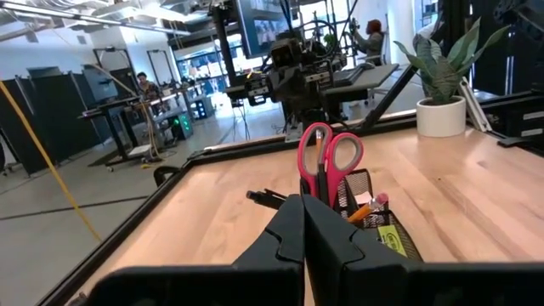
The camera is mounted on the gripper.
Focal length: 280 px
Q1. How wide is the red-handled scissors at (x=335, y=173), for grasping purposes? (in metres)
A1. 0.062

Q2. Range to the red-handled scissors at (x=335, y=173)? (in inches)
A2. 11.7

